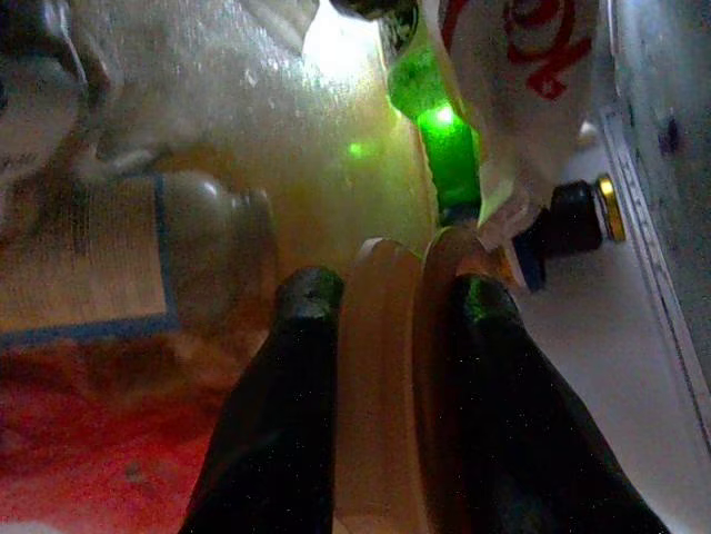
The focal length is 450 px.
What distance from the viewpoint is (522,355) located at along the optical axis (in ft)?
0.222

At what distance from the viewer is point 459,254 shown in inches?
3.78

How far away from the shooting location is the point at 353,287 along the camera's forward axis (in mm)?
84

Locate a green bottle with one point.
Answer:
(444, 146)

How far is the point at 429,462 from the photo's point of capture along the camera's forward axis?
6.9cm

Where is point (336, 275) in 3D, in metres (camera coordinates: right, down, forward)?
(-0.005, 0.002, 0.090)

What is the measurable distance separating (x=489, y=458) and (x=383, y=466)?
0.055 ft

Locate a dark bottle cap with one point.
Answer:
[578, 213]

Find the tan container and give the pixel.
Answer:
(94, 256)

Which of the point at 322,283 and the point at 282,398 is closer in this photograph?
the point at 282,398

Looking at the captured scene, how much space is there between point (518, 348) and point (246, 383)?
0.135 ft

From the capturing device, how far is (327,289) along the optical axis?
0.276ft

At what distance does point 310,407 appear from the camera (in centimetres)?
6.2

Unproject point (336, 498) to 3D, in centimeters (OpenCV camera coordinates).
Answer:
(-0.3, 3.5, 6.9)

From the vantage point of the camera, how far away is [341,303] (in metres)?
0.083

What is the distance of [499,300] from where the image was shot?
0.080 m

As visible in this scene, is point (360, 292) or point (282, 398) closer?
point (282, 398)
